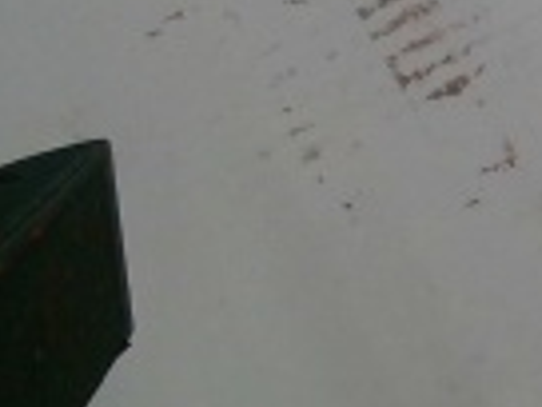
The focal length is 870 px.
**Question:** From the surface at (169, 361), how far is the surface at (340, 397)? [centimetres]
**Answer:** approximately 5.3 centimeters

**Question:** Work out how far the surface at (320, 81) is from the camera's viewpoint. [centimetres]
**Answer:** approximately 30.9 centimeters

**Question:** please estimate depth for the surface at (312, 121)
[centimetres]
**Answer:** approximately 30.3 centimeters

